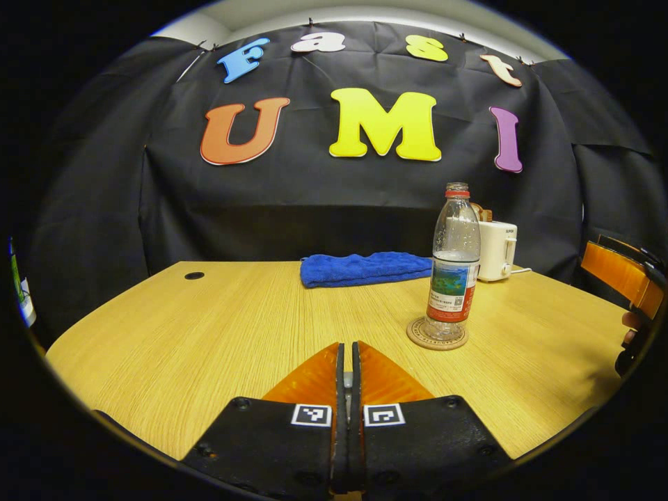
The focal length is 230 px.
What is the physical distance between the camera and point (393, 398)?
0.254 feet

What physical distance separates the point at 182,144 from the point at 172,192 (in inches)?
7.85

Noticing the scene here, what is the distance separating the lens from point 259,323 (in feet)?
1.02

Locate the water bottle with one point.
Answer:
(454, 264)

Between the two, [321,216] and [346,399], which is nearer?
[346,399]

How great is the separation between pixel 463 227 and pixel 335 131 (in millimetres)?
553

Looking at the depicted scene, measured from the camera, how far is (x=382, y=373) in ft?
0.34

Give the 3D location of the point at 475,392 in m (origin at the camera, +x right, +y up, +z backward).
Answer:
(0.139, -0.162, -0.145)

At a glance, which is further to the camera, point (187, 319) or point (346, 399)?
point (187, 319)

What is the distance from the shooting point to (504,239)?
0.40 m

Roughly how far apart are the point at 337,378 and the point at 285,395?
2.9 cm

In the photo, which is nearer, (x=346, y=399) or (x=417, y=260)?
(x=346, y=399)

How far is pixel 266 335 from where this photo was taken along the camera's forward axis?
0.910 feet

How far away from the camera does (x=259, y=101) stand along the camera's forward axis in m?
0.57

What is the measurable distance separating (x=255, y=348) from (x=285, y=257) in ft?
1.42

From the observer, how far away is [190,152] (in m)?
0.57

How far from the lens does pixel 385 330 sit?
0.963ft

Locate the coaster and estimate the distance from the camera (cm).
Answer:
(418, 335), 26.5 cm

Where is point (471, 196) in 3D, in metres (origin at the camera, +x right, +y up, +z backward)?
(0.441, 0.203, -0.602)
